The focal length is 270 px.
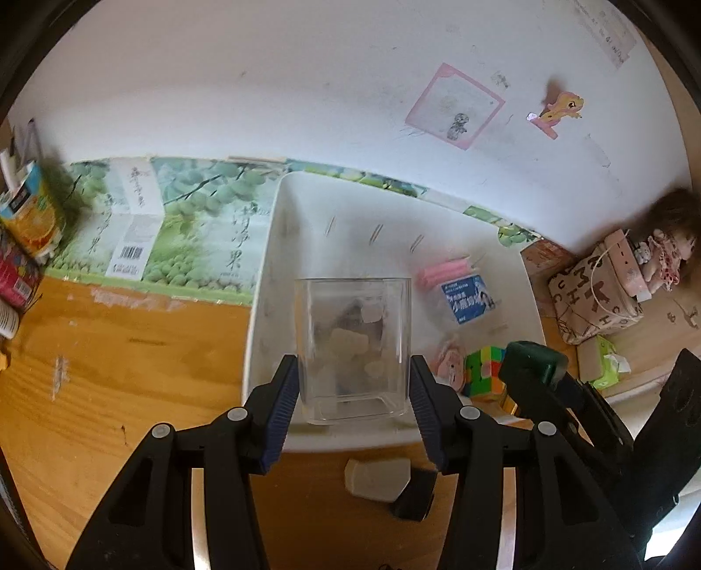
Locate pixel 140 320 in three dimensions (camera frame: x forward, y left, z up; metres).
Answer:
(0.211, 0.214, -0.028)

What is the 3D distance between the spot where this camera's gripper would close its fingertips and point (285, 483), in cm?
16.1

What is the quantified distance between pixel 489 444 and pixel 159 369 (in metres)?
0.263

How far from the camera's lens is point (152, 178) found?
21.4 centimetres

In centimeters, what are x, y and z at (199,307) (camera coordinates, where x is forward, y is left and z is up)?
(23.9, 15.2, -1.4)

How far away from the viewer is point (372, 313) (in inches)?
4.33

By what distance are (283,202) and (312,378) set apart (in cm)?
18.9

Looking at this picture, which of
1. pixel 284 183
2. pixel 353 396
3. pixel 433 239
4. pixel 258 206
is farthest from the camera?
pixel 433 239

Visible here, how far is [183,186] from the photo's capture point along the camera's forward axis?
23.4 cm

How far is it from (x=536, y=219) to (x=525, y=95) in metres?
0.192

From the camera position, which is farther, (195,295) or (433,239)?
(433,239)

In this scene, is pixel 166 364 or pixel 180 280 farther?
pixel 180 280

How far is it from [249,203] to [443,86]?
22.8cm

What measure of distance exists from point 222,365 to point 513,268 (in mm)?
359

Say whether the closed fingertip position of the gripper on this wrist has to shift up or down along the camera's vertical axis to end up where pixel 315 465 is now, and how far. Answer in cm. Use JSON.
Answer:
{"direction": "down", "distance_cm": 12.3}

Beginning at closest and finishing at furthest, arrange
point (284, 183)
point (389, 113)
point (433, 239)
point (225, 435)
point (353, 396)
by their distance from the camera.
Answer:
point (225, 435)
point (353, 396)
point (389, 113)
point (284, 183)
point (433, 239)

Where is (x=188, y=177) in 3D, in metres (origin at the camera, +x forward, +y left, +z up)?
(0.225, 0.170, 0.121)

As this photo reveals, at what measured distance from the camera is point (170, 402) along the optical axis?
0.629ft

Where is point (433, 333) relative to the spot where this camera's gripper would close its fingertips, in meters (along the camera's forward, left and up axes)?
(0.177, -0.099, -0.014)

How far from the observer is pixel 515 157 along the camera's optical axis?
0.217m

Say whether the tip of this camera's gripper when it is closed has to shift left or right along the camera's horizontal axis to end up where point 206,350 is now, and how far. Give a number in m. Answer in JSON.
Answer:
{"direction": "left", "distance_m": 0.137}

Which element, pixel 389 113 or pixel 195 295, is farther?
pixel 195 295

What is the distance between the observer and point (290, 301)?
0.271 metres

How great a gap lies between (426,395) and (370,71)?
215 millimetres

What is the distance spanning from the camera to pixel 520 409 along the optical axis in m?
0.122

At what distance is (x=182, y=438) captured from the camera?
6.2cm

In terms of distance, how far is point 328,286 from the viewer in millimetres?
115
